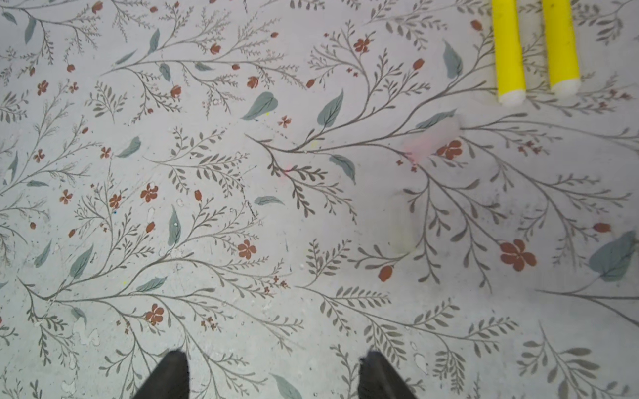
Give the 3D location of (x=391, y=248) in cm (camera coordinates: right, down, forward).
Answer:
(4.7, 3.1, 23.9)

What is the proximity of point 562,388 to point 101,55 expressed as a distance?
0.455 m

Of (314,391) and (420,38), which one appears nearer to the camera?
(314,391)

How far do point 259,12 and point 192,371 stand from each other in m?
0.293

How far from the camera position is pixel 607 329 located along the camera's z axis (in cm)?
21.5

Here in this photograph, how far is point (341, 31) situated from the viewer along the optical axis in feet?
0.926

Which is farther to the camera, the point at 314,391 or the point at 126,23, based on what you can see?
the point at 126,23

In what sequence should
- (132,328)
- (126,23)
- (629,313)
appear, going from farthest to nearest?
(126,23)
(132,328)
(629,313)

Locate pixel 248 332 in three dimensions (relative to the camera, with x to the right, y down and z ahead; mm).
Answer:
(-53, 89, 239)

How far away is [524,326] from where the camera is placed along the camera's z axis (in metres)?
0.220

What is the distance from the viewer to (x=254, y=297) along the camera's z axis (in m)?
0.244

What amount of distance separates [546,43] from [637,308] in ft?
0.534

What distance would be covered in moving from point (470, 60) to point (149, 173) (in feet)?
0.907

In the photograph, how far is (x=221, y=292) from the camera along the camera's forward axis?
248mm

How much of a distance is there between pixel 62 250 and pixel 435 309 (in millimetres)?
311

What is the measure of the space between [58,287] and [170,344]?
12.3cm

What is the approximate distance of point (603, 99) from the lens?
242 mm

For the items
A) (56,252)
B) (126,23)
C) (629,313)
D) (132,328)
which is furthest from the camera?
(126,23)

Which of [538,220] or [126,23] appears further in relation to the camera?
[126,23]

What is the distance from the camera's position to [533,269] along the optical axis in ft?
0.740

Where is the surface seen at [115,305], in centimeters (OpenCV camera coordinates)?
(-16.9, 8.2, 25.7)

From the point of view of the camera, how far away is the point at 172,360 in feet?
0.273

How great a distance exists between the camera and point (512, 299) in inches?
8.80
